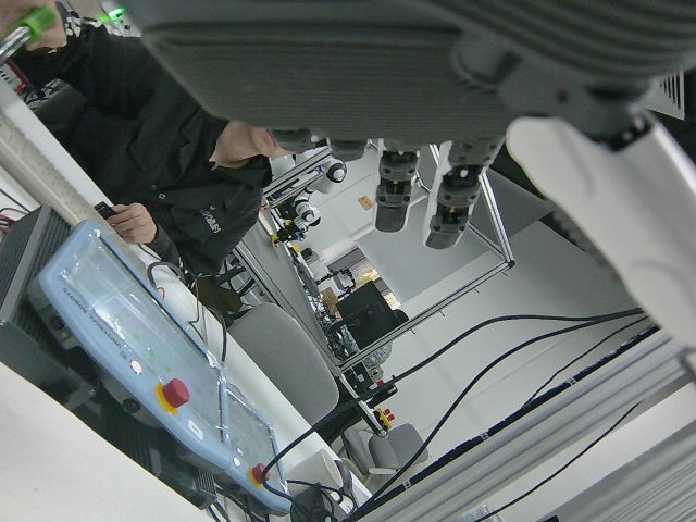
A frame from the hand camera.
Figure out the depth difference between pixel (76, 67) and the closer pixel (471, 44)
Around 93.6 centimeters
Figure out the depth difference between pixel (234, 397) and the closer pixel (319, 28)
Around 84.4 centimeters
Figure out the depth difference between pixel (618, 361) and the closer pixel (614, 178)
Around 54.6 centimeters
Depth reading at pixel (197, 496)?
Around 56.5 centimeters
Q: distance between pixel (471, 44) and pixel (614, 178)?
Around 3.0 centimeters
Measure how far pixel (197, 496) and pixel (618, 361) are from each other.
Around 52.6 centimeters
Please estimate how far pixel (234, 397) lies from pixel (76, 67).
Around 73.0 centimeters
